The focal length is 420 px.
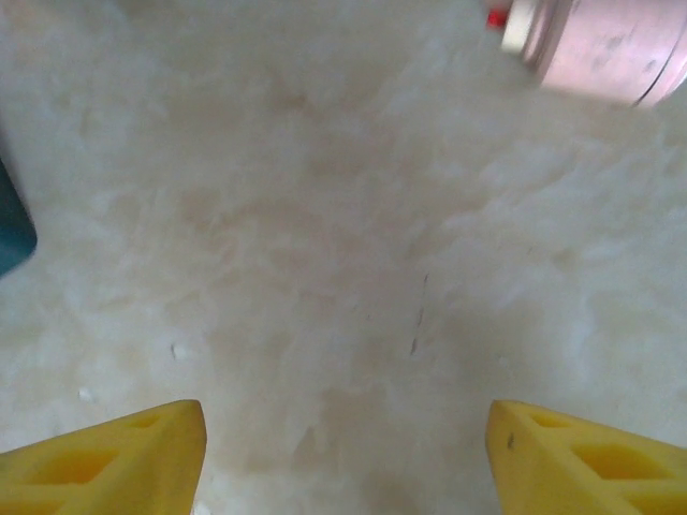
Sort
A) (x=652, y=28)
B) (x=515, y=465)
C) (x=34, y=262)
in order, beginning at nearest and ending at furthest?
(x=515, y=465)
(x=652, y=28)
(x=34, y=262)

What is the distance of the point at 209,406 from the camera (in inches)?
7.86

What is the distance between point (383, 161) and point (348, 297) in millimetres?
77

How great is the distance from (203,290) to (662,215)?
0.232 meters

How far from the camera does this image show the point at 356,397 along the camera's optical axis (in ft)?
0.636

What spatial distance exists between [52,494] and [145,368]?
0.163m

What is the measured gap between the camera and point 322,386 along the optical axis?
197 millimetres

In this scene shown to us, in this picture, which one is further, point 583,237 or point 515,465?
point 583,237

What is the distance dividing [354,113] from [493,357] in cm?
15.1

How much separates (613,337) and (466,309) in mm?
66

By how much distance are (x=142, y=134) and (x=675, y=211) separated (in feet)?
0.958

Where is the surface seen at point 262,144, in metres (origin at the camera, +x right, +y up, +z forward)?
(-0.046, 0.067, 0.241)

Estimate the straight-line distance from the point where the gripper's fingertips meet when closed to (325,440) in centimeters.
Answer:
10.7

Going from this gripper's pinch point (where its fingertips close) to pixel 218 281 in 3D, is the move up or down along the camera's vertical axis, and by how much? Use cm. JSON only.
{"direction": "up", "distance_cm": 2.5}

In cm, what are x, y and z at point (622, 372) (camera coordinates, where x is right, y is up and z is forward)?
(12.3, -4.9, 18.5)

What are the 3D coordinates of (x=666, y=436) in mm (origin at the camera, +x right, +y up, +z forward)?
(136, -73, 176)

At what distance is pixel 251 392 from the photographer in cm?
20.0

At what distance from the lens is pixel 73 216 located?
0.240 meters

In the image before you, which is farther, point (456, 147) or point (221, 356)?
point (456, 147)

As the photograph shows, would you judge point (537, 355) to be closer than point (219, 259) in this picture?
Yes

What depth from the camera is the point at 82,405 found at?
0.206 metres

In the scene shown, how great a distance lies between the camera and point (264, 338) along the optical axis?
0.207 meters

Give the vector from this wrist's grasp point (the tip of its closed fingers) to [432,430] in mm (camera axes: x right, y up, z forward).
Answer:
(38, -39, 93)

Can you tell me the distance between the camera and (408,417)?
7.43 inches

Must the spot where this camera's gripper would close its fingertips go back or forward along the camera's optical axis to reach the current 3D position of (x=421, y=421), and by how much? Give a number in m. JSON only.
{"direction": "forward", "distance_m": 0.095}

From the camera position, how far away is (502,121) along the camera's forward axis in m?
0.228

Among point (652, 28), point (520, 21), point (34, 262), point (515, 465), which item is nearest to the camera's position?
point (515, 465)
